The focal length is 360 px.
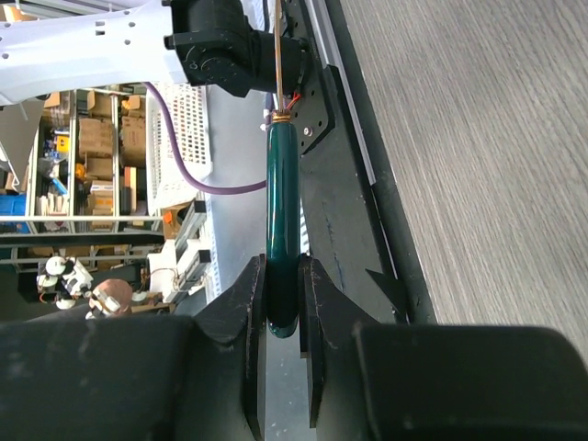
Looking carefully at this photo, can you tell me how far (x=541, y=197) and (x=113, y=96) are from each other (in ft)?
13.953

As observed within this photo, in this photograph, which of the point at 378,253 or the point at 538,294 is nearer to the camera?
the point at 538,294

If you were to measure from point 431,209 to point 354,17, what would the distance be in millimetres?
209

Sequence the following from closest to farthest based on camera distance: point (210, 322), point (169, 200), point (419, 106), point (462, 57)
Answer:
point (210, 322)
point (462, 57)
point (419, 106)
point (169, 200)

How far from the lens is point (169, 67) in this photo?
0.342 meters

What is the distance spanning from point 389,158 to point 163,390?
0.294 m

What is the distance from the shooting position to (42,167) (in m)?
3.409

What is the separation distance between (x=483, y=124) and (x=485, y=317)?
0.124m

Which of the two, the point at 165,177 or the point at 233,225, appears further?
the point at 165,177

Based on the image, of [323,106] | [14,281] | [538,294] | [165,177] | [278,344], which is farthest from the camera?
[14,281]

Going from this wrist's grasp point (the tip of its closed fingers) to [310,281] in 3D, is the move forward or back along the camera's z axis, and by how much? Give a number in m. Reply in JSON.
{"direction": "back", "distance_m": 0.040}

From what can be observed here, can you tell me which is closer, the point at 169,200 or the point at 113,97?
the point at 169,200

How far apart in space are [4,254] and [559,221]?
14.921 feet

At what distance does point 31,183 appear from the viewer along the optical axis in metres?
3.310

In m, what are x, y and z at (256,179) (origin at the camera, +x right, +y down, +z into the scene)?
(-0.060, -0.063, 0.560)

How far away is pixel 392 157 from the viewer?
0.301 metres

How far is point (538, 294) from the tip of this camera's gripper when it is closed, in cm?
15.1

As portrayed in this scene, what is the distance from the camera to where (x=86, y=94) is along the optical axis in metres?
3.677

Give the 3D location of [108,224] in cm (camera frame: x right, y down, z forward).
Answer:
(-186.9, 4.5, 358.5)

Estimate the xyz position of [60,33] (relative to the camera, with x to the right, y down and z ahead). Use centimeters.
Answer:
(-21.3, -16.9, 32.3)

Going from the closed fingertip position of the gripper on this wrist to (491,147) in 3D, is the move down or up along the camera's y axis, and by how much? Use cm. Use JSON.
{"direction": "up", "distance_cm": 6.4}

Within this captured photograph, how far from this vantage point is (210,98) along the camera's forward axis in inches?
31.04

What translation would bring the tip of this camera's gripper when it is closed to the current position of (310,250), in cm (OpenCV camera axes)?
(2.1, 1.7, 26.4)

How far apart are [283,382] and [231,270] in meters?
0.248

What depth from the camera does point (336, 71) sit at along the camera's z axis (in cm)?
37.5

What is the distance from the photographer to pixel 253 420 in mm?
74

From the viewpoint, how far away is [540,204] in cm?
19.9
